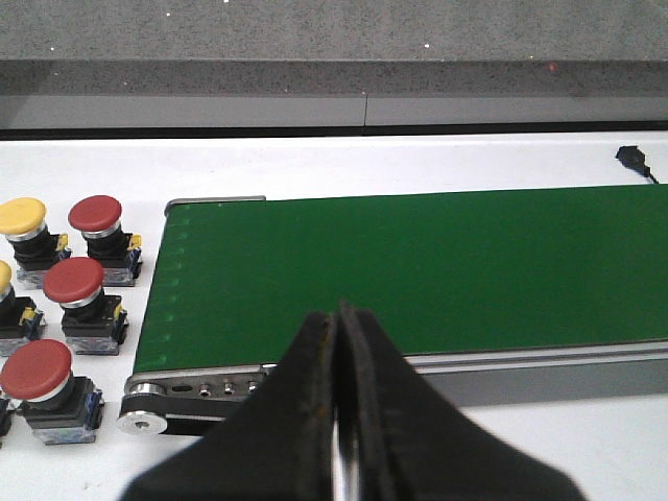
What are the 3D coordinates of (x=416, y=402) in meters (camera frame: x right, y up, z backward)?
(0.012, -0.025, -0.075)

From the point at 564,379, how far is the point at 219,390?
0.748 ft

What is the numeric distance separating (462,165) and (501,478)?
53.0 cm

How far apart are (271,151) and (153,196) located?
13.7cm

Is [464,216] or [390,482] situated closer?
[390,482]

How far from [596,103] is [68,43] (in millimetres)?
590

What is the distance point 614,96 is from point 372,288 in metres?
0.426

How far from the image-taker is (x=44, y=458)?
0.335 meters

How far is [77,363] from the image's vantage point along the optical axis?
1.258 feet

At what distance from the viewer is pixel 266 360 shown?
12.23 inches

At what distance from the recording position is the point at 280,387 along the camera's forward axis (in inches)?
3.14

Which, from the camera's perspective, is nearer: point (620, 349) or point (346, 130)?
point (620, 349)

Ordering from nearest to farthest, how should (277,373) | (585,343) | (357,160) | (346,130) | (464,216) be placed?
(277,373), (585,343), (464,216), (357,160), (346,130)

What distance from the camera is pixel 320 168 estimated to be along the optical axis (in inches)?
21.89

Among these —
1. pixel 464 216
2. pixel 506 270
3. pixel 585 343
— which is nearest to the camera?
pixel 585 343

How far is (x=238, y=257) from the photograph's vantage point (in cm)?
37.1

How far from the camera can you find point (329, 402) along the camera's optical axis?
0.082m

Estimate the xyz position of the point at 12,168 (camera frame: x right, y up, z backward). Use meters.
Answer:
(-0.340, 0.062, -0.544)

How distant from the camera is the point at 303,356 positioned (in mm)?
91

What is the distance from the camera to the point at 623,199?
421 millimetres

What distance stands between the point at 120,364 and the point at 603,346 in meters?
0.335

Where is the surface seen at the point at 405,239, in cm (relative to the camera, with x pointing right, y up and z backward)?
(5.3, -0.9, -38.7)

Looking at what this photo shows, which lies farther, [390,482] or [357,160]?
[357,160]
